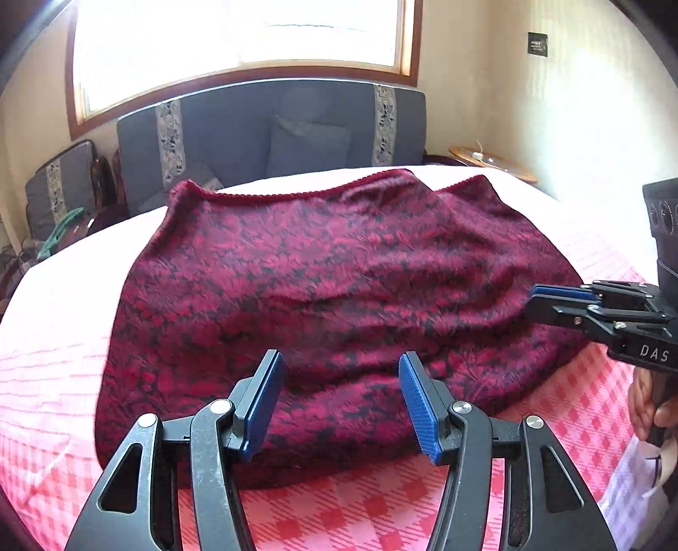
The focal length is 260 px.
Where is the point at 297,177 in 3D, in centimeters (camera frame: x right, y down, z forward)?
(-7.1, -16.9, 42.8)

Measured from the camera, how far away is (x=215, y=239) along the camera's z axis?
188mm

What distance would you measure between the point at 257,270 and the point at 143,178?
116.3cm

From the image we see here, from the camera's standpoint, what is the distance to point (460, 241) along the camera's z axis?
0.200 m

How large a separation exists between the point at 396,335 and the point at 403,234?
0.284 feet

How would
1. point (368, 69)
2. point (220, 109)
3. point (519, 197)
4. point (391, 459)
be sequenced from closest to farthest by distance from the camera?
point (391, 459), point (519, 197), point (220, 109), point (368, 69)

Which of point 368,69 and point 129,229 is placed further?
point 368,69

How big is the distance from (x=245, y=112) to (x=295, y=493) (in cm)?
120.6

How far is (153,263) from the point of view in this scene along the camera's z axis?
166 millimetres

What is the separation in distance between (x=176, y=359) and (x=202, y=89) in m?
1.342

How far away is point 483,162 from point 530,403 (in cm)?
123.3

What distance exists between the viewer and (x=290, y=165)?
101.6 cm

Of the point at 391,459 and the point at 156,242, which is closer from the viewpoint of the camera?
the point at 391,459

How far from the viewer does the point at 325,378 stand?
0.132m

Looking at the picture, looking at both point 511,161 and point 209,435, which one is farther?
point 511,161

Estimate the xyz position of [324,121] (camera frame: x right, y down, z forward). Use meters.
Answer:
(-0.065, -0.680, 1.013)

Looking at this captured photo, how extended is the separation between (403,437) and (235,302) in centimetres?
12.1

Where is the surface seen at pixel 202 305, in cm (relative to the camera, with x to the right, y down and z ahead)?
(-8.5, 1.8, 14.9)

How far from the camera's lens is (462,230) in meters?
0.203

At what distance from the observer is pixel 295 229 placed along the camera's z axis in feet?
0.665

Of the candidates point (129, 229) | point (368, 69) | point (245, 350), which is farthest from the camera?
point (368, 69)

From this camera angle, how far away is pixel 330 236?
199 millimetres

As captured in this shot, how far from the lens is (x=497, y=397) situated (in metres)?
0.120
